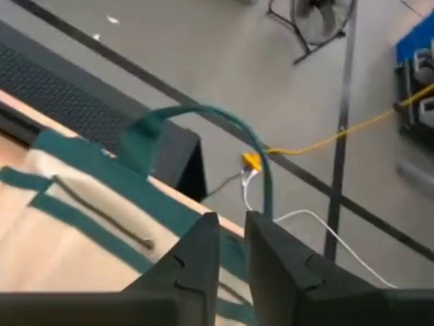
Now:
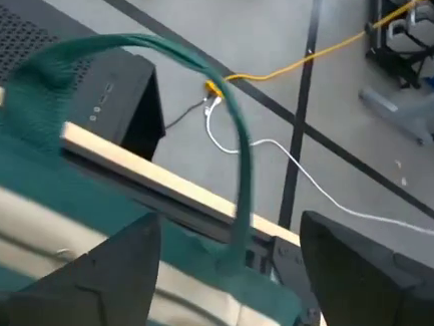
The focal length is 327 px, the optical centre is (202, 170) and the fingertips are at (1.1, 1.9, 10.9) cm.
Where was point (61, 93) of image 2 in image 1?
[157, 140]
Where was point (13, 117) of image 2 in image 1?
[126, 155]
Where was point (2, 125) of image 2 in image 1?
[123, 158]
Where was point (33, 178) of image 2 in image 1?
[137, 191]
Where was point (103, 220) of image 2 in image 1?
[173, 222]
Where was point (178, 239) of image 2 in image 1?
[224, 242]
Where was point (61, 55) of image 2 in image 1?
[158, 116]
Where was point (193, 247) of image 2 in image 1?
[235, 249]
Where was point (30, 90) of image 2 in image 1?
[136, 138]
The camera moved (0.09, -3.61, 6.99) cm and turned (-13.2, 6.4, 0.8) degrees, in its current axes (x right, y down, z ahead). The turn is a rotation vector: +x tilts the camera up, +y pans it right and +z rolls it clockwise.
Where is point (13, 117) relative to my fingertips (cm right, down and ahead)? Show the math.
Match in image 1: (126, 155)
Lens distortion: small
Corrected for the turn = (126, 155) rotated by (13.2, -6.4, -0.8) degrees = (82, 77)
Parallax in x = 82 − 13 = 69 px
Pixels from centre = 82 − 202 = -120 px
Depth = (focal length × move right − pixels from centre × move ahead) ÷ parallax = (327 × 0.09 − (-120) × 6.99) ÷ 69 = (29.43 − (-838.8)) ÷ 69 = 868.23 ÷ 69 = 12.6 cm
Right of the camera = (x − centre x) × depth ÷ focal length = (13 − 202) × 12.6 ÷ 327 = -7.3 cm
Down from the camera = (y − centre y) × depth ÷ focal length = (117 − 170) × 12.6 ÷ 327 = -2.0 cm
From the fingertips = (right, down, depth) − fingertips = (-7.3, -2.0, 12.6) − (1.1, 1.9, 10.9) = (-8.4, -3.9, 1.7) cm
Would closing now pinch that exact spot? no
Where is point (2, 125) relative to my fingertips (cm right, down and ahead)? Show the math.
Match in image 1: (123, 158)
Lens distortion: small
Corrected for the turn = (123, 158) rotated by (13.2, -6.4, -0.8) degrees = (79, 80)
Parallax in x = 79 − 2 = 77 px
Pixels from centre = 79 − 202 = -123 px
Depth = (focal length × move right − pixels from centre × move ahead) ÷ parallax = (327 × 0.09 − (-123) × 6.99) ÷ 77 = (29.43 − (-859.77)) ÷ 77 = 889.2 ÷ 77 = 11.5 cm
Right of the camera = (x − centre x) × depth ÷ focal length = (2 − 202) × 11.5 ÷ 327 = -7.0 cm
Down from the camera = (y − centre y) × depth ÷ focal length = (125 − 170) × 11.5 ÷ 327 = -1.6 cm
From the fingertips = (right, down, depth) − fingertips = (-7.0, -1.6, 11.5) − (1.1, 1.9, 10.9) = (-8.1, -3.5, 0.6) cm
Would closing now pinch that exact spot? no
